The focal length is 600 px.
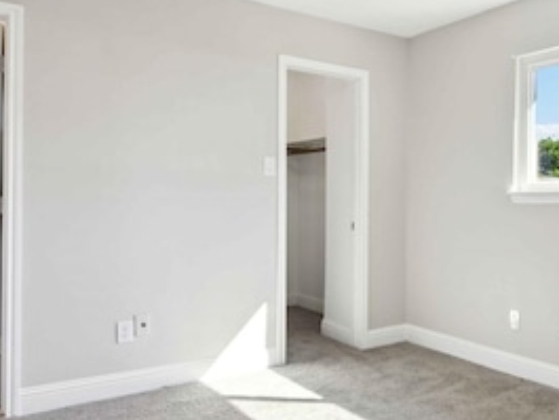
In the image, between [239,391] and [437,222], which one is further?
[437,222]

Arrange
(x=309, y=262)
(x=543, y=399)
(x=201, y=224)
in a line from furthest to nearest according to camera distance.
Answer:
(x=309, y=262) > (x=201, y=224) > (x=543, y=399)

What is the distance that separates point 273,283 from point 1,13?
2.18 meters

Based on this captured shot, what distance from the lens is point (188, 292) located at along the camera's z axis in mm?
3932

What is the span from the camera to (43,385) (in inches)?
140

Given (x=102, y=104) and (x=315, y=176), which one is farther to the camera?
(x=315, y=176)

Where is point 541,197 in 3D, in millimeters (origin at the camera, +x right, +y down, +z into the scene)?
(1633, -78, 3456)

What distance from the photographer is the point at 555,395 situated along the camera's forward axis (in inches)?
128

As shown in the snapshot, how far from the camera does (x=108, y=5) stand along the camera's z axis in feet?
12.1

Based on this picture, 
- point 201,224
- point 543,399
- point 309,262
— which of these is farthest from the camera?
point 309,262

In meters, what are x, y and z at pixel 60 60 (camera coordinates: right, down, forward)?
(-1.14, -0.82, 3.56)

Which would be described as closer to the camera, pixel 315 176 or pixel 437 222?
pixel 437 222

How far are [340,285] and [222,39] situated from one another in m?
2.11

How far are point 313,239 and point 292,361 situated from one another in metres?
2.18

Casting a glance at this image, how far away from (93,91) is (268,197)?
1228 mm

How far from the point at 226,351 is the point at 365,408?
113 cm

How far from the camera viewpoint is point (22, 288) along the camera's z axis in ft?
11.5

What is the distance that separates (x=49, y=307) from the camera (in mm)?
3565

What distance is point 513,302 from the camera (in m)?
3.69

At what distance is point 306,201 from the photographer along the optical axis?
6440mm

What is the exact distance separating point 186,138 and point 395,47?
1.87m

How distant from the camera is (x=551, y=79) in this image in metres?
3.54

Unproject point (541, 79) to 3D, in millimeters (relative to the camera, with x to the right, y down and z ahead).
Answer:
(1715, -859, 3621)
